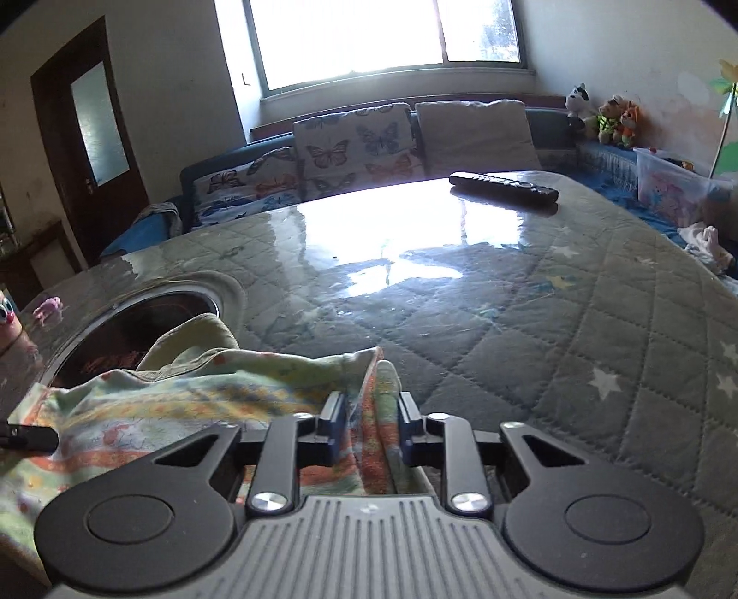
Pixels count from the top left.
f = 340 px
Check whether the distance from the camera to the spot at (226, 257) is below 30 centimetres. Reply YES or NO. NO
The spot at (130, 107) and the spot at (374, 227): which one is nearer to the camera? the spot at (374, 227)
what depth is the spot at (213, 55) at 137 centimetres
